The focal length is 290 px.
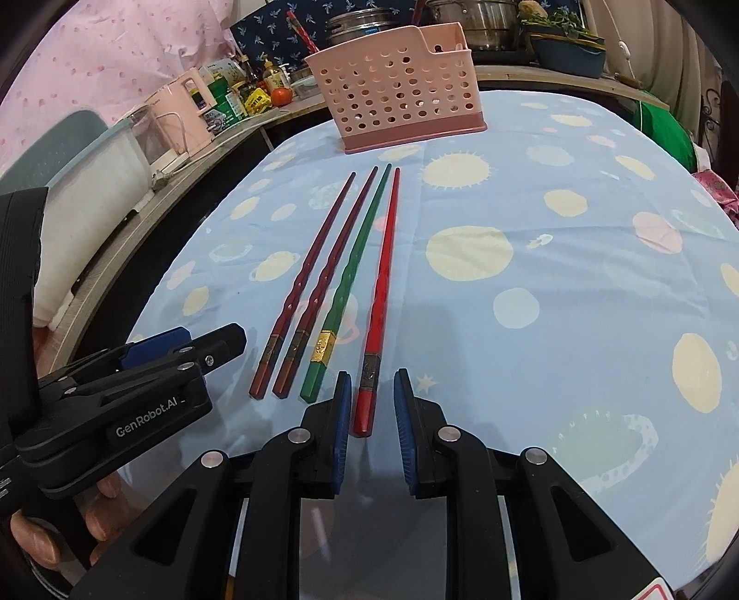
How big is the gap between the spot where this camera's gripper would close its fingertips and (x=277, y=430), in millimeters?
55

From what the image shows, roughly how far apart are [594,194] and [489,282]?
0.434 ft

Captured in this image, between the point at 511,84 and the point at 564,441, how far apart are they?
2.247 feet

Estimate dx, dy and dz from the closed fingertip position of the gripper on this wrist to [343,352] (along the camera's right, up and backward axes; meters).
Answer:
(-0.016, 0.014, -0.019)

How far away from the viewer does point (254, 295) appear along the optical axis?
0.667 feet

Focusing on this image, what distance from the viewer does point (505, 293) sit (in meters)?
0.139

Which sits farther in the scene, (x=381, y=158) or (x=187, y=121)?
(x=187, y=121)

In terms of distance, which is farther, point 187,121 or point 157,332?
point 187,121

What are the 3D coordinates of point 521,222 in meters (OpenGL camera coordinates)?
(0.099, 0.058, -0.165)

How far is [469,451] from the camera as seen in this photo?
0.224ft

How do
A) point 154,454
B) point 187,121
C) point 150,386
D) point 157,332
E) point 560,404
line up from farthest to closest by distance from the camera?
1. point 187,121
2. point 157,332
3. point 154,454
4. point 560,404
5. point 150,386

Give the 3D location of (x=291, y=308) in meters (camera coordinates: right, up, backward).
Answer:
(-0.051, 0.001, -0.178)

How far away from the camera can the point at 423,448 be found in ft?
0.242

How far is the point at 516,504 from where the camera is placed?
57 millimetres

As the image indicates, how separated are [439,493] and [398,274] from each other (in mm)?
127

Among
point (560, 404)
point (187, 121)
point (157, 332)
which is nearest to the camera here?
point (560, 404)

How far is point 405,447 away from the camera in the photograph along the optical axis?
0.081 m

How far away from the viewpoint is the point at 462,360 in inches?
4.93

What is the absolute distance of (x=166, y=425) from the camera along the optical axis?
0.074m

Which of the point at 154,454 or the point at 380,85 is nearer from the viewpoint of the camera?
the point at 154,454

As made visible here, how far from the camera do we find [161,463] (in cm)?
13.4

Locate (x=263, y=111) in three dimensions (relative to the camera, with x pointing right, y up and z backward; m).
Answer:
(-0.374, 0.684, -0.759)

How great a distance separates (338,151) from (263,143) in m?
0.422

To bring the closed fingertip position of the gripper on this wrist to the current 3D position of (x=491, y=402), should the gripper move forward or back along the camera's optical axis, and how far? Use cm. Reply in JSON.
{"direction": "back", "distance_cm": 2.0}

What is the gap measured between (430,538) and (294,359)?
0.367 ft

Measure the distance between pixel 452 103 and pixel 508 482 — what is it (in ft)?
1.136

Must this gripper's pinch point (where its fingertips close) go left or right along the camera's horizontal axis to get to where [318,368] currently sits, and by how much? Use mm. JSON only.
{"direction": "left", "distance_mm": 28}
